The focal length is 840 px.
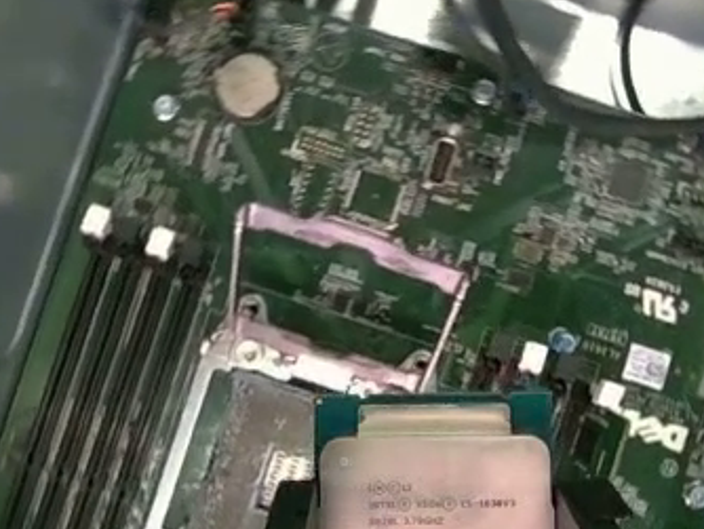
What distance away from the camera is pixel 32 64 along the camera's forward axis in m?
0.21

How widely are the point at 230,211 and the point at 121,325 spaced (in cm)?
4.9

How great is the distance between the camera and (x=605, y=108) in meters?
0.26

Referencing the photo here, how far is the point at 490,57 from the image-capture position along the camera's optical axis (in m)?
0.27

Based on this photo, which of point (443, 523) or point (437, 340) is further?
point (437, 340)

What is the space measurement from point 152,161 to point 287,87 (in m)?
0.05

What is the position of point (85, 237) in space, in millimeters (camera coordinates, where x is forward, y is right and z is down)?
(254, -80, -8)

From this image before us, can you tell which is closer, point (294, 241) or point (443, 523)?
point (443, 523)

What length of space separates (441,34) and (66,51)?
0.12 m

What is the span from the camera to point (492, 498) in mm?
155

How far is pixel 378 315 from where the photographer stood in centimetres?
26.3

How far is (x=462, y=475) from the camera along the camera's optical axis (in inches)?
6.16

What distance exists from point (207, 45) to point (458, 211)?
9.6 cm

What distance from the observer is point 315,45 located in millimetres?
263

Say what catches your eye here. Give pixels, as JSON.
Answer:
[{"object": "cpu cover", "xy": [395, 256]}]

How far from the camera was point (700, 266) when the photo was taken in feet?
0.84

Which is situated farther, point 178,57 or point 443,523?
point 178,57

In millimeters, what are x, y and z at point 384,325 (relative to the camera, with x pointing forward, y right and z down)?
(263, 10, 19)
